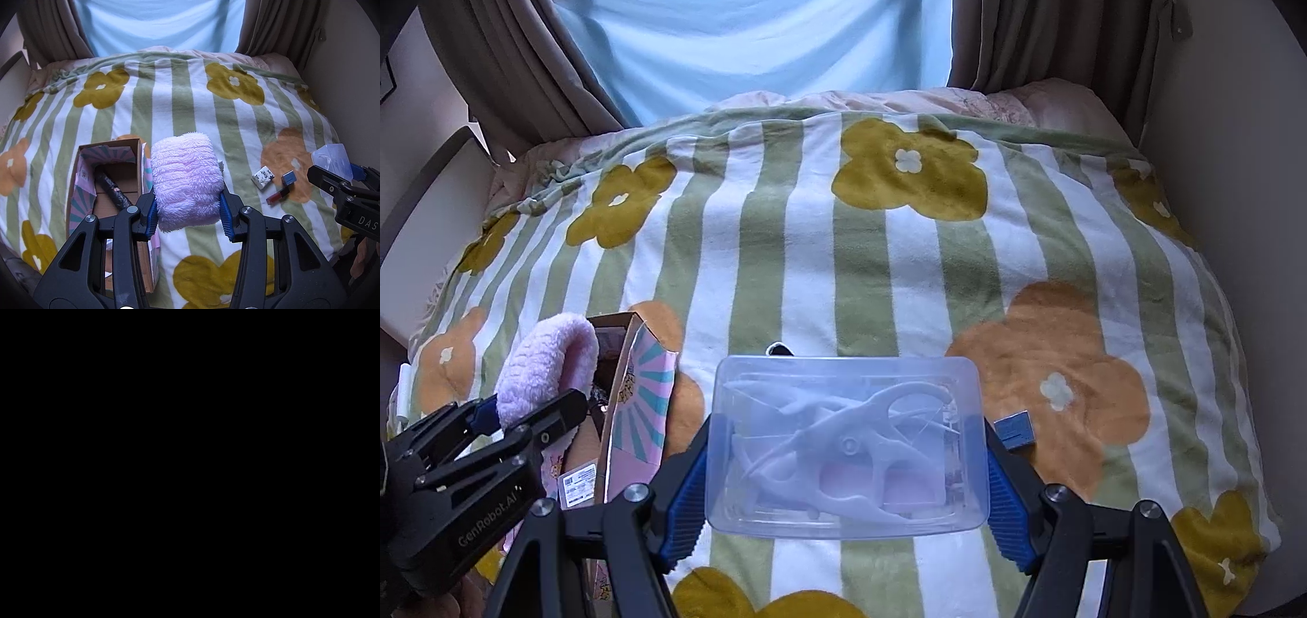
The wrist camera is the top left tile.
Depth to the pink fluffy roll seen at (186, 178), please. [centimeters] 9.6 cm
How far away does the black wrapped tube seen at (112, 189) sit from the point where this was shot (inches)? 12.1 in
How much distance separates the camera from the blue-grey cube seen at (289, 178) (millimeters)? 353 mm
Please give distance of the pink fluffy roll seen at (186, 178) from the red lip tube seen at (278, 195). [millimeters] 374 mm
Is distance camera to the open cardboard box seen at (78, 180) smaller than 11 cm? nope
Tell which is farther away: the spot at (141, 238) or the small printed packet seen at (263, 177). the small printed packet seen at (263, 177)
